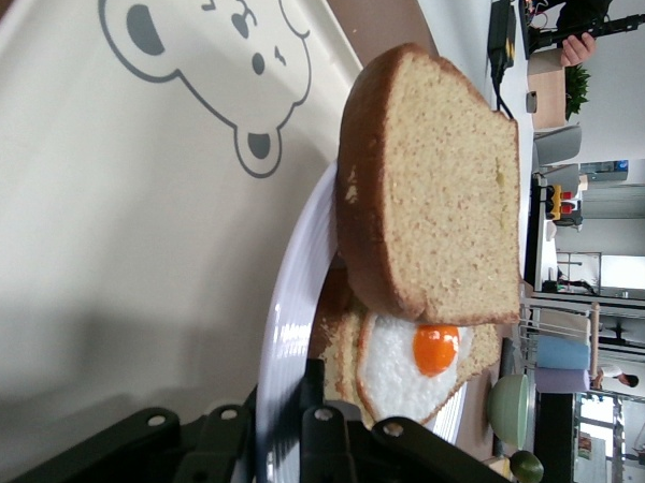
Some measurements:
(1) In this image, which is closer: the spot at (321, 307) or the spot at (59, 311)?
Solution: spot at (59, 311)
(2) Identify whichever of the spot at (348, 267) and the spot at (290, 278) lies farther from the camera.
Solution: spot at (348, 267)
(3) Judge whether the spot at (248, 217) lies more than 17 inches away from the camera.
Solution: No.
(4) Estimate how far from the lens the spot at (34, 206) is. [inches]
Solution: 4.7
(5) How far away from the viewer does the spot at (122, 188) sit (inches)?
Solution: 5.6
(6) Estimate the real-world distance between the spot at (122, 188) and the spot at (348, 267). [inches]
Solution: 3.2
